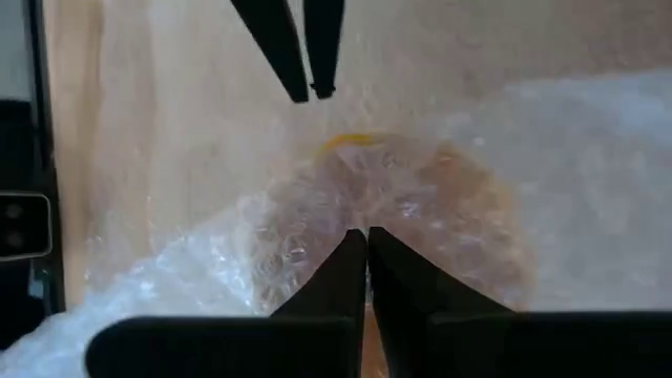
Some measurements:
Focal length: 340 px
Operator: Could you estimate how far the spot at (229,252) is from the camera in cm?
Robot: I'd say 20.8 centimeters.
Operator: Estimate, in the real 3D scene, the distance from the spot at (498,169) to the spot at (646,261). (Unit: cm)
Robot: Just about 8.5 centimeters.
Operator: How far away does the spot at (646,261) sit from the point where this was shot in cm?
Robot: I'd say 17.2 centimeters.
